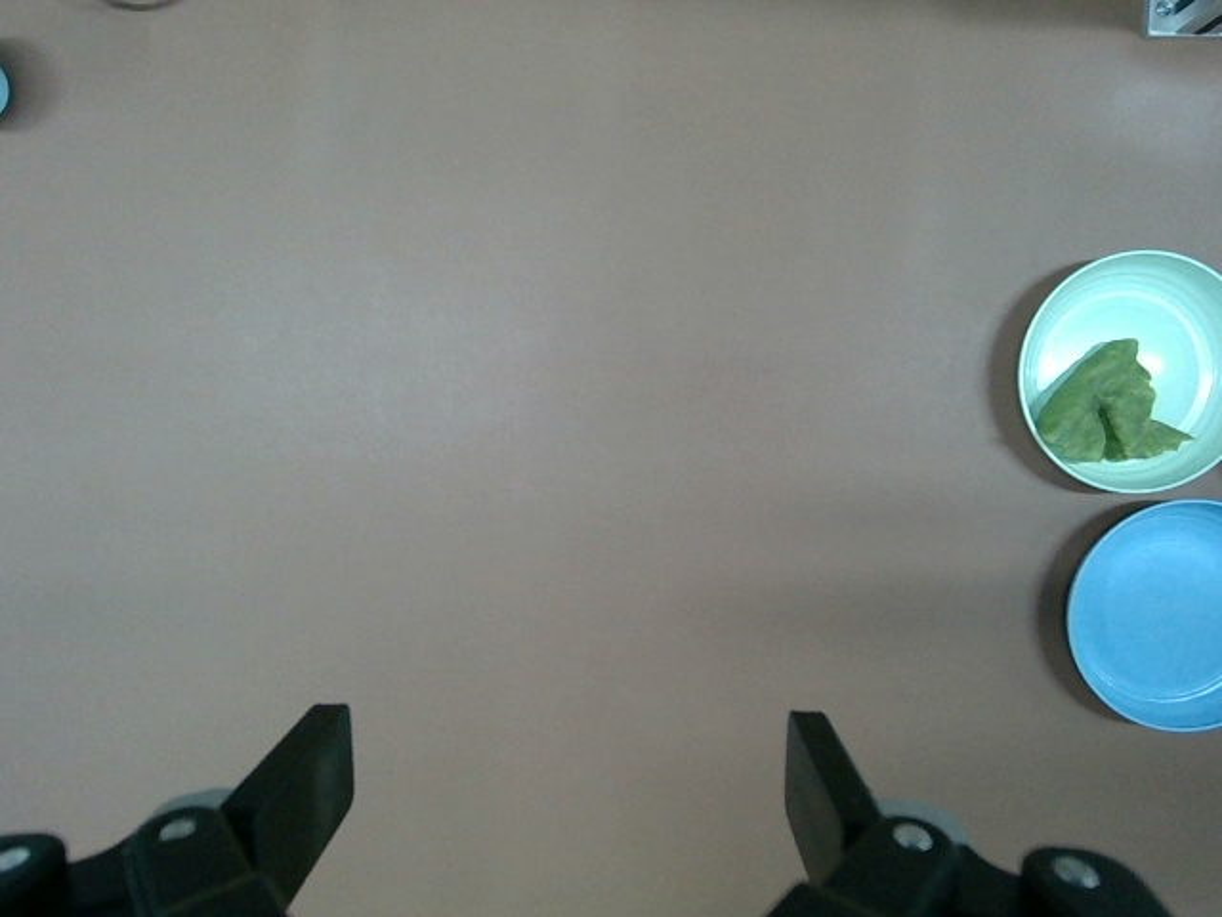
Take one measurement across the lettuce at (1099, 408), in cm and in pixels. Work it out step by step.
True size: about 8.9 cm
Edge pixels: (1077, 366), (1127, 460)
Size in the image = sqrt((1127 - 1077)^2 + (460 - 366)^2) = 106 px
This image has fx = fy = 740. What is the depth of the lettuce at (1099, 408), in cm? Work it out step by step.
Depth = focal length * true size / size in the image = 740 * 8.9 / 106 = 62.1 cm
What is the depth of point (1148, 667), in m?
0.631
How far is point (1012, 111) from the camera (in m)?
0.616
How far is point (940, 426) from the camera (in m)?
0.632
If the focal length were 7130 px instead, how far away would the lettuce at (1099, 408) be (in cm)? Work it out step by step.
Depth = focal length * true size / size in the image = 7130 * 8.9 / 106 = 598.7 cm
